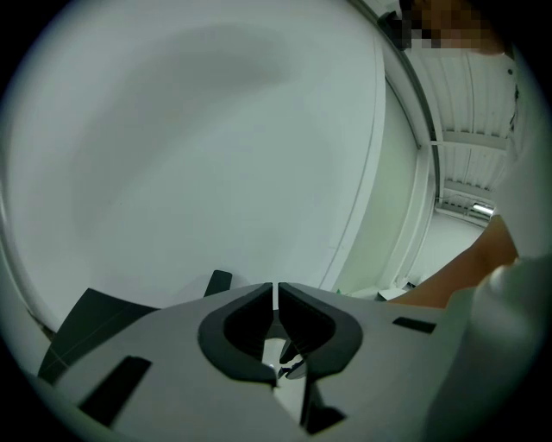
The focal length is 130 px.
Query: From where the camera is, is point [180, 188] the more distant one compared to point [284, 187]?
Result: no
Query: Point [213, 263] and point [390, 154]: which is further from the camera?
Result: In this photo, of point [213, 263] and point [390, 154], the more distant one is point [390, 154].
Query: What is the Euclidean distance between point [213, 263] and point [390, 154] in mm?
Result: The vector from point [213, 263] to point [390, 154] has a length of 1359 mm.
